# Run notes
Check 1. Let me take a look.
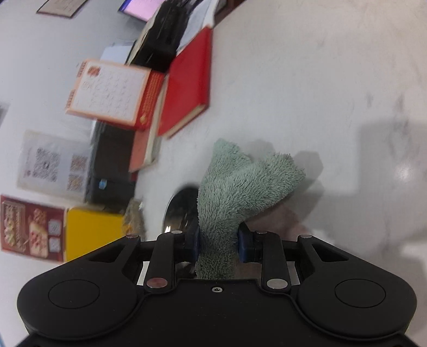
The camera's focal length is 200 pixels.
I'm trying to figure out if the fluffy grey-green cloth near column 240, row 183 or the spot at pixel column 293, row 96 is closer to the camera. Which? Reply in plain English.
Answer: The fluffy grey-green cloth near column 240, row 183 is closest.
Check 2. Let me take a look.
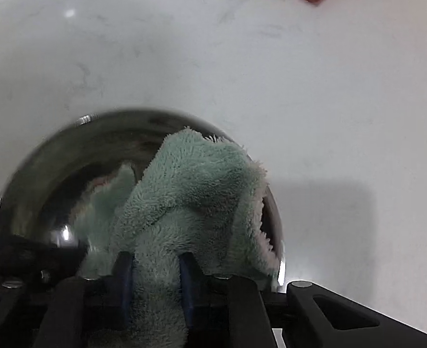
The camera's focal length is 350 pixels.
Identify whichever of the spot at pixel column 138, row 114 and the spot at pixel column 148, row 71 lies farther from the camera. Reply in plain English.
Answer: The spot at pixel column 148, row 71 is deeper.
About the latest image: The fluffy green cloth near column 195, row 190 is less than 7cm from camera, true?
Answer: nope
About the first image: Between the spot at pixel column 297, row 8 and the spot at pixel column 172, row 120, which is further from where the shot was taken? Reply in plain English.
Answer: the spot at pixel column 172, row 120
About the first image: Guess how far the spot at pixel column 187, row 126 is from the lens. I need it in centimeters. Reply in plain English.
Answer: Its depth is about 40.6cm.
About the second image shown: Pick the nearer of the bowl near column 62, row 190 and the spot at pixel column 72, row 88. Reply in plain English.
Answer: The bowl near column 62, row 190.
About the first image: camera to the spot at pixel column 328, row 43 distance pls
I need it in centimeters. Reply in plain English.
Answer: It's roughly 16.6cm from the lens.
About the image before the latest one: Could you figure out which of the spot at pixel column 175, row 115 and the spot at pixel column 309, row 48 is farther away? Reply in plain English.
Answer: I'd go with the spot at pixel column 175, row 115.
